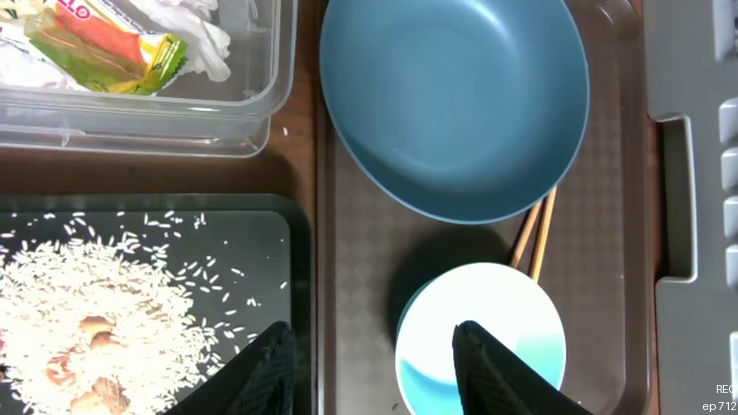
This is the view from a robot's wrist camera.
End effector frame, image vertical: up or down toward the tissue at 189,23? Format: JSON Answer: {"result": "up"}
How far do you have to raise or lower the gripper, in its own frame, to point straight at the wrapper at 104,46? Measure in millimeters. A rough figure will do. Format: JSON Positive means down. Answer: {"down_mm": -64}
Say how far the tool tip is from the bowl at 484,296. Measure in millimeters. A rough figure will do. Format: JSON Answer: {"result_mm": 213}
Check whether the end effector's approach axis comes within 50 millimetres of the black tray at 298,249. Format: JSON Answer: {"result": false}
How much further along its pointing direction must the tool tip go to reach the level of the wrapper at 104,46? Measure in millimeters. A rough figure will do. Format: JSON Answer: {"result_mm": 123}
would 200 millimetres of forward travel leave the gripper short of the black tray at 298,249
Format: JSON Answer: {"result": false}
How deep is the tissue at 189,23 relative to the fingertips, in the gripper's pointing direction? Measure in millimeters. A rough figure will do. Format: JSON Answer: {"result_mm": 151}
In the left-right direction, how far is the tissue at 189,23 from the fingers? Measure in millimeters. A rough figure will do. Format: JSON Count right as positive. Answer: {"right_mm": -97}
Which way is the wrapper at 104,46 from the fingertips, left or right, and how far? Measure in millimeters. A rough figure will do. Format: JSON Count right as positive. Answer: {"right_mm": -128}
